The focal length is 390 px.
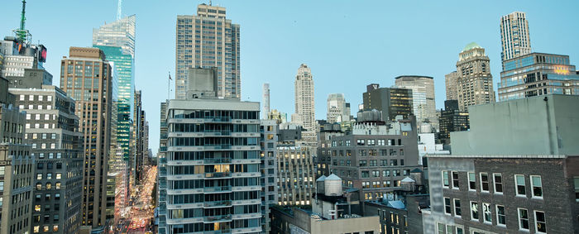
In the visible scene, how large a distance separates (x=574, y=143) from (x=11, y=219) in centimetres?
8926

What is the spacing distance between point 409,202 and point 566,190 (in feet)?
150

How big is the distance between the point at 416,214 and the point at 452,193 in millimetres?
33889

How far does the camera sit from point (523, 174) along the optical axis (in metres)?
35.6

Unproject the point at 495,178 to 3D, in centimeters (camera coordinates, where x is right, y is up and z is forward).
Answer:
(2029, -604, 3844)

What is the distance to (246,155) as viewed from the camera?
78000 mm

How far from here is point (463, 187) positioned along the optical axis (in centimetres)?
4197

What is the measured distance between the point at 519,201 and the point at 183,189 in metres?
55.0

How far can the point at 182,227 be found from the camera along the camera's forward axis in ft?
234

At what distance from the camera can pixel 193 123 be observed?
7488 centimetres

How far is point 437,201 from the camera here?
45312mm

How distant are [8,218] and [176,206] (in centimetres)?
3145

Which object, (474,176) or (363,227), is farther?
(363,227)

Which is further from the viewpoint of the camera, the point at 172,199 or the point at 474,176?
the point at 172,199

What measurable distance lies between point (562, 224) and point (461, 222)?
1099 centimetres

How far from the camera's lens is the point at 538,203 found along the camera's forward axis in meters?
34.4

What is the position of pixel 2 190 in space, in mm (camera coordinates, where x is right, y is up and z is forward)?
(-53055, -13588, 71875)

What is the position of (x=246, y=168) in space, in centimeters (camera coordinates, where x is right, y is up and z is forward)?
(-848, -1021, 7756)

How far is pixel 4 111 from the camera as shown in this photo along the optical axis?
79.4m

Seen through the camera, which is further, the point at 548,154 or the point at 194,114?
the point at 194,114

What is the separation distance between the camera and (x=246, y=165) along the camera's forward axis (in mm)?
77688
